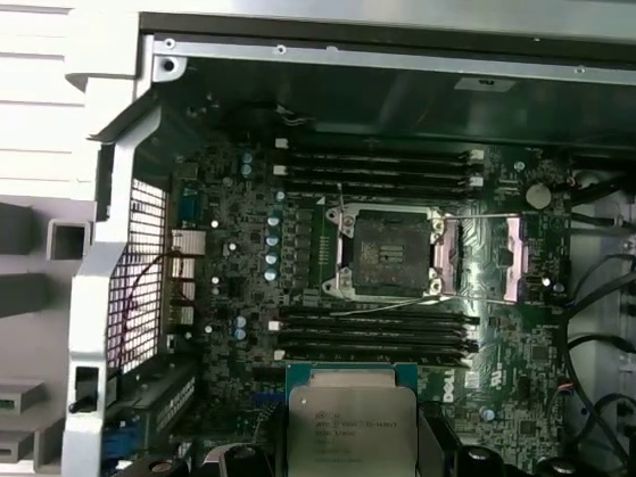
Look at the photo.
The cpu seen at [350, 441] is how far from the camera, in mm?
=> ~148 mm
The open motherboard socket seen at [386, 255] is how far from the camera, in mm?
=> ~348 mm
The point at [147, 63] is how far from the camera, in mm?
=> ~203 mm
